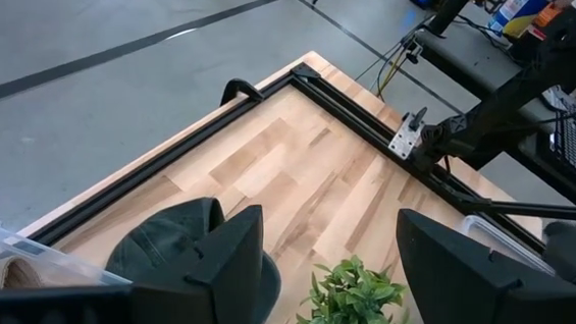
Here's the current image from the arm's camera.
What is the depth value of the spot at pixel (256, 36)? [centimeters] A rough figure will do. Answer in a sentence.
The z-distance from the camera to the spot at pixel (256, 36) is 242 centimeters.
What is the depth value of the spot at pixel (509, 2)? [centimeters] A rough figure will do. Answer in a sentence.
The z-distance from the camera to the spot at pixel (509, 2) is 101 centimeters.
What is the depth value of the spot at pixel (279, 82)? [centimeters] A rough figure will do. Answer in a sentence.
The z-distance from the camera to the spot at pixel (279, 82) is 78 centimeters.
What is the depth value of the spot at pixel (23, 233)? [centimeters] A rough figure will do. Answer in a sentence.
The z-distance from the camera to the spot at pixel (23, 233) is 42 centimeters.
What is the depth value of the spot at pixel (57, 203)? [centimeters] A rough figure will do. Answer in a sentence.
The z-distance from the camera to the spot at pixel (57, 203) is 129 centimeters.
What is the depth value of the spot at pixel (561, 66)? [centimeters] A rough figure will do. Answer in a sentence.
The z-distance from the camera to the spot at pixel (561, 66) is 46 centimeters.
